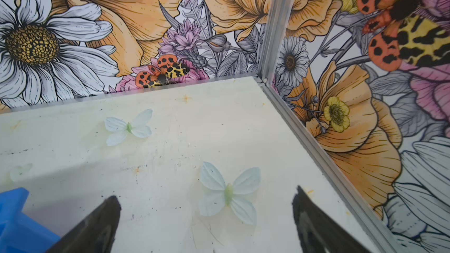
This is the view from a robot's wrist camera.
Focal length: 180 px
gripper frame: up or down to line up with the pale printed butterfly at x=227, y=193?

down

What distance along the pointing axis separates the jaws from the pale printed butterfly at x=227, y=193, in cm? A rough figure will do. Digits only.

13

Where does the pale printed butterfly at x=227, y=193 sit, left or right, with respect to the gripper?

right

